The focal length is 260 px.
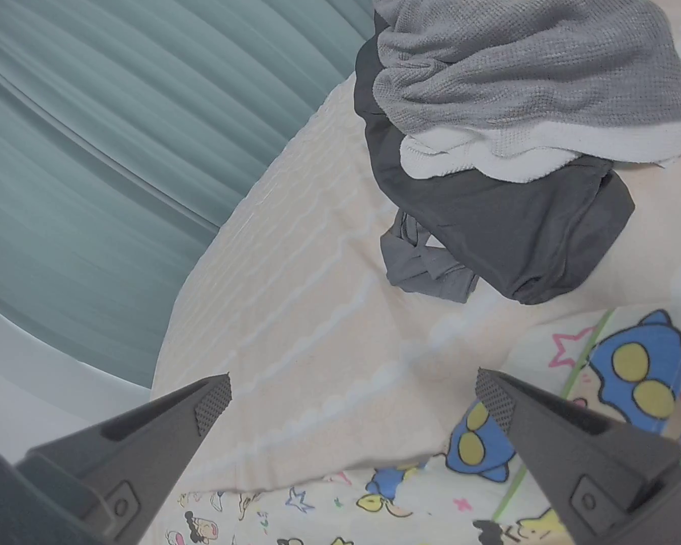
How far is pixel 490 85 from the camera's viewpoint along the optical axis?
134 mm

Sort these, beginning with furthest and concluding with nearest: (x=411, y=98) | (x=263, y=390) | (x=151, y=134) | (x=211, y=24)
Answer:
(x=151, y=134)
(x=211, y=24)
(x=263, y=390)
(x=411, y=98)

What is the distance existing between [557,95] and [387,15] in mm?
194

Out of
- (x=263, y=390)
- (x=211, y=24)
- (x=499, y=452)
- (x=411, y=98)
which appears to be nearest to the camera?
(x=499, y=452)

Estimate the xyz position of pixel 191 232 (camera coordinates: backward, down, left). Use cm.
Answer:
(-125.1, -19.6, 78.2)

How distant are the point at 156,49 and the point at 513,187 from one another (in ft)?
4.54

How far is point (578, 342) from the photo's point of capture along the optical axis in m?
0.08

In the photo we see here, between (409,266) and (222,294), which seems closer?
(409,266)

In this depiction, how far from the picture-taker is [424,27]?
6.07 inches

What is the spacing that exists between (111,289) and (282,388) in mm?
1679

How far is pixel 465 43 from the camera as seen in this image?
5.10 inches

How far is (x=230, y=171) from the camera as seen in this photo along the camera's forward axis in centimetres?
114.2

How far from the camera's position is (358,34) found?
94.0 centimetres

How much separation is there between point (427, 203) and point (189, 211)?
131.6cm

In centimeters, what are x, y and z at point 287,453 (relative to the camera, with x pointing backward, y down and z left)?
(-20.7, 16.1, 4.7)

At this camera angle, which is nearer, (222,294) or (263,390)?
(263,390)

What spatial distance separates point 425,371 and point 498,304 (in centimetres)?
6.0

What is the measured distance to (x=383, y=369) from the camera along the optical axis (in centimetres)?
18.0

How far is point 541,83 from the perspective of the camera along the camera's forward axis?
0.361 ft

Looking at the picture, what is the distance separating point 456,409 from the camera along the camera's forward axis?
13.0cm

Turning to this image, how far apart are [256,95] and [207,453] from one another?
125.0cm

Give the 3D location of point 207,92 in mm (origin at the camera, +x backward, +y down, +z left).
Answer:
(-909, -770, 589)
